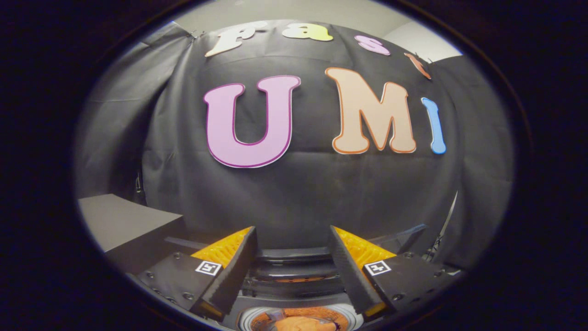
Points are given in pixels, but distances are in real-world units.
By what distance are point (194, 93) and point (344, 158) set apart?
1.809 feet

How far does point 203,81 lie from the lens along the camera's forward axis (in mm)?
351

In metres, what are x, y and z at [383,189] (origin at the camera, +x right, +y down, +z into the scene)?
(0.262, 0.063, 0.402)

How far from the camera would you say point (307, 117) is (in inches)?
14.15

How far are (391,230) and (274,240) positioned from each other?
40.5cm

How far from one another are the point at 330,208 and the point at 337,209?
2.4 centimetres

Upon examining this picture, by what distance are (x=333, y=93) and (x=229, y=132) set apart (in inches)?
12.16

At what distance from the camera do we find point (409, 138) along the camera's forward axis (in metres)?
0.385

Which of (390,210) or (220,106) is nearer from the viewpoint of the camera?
(220,106)

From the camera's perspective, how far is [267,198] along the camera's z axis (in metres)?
0.400

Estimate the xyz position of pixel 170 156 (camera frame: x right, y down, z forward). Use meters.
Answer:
(-0.433, -0.057, 0.374)

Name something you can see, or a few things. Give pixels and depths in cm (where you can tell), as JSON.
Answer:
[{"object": "washing machine", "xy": [294, 276]}, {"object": "pale wall", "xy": [413, 39]}, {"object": "thin pale rod", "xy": [450, 211]}, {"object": "black cloth wall", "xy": [294, 193], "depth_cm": 39.6}]

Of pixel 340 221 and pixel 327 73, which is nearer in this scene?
pixel 327 73

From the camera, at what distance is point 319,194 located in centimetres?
39.7

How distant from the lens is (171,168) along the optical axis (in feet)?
1.247

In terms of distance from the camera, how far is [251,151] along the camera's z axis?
376mm

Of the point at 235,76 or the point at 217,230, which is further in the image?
the point at 217,230

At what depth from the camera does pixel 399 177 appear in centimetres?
40.2
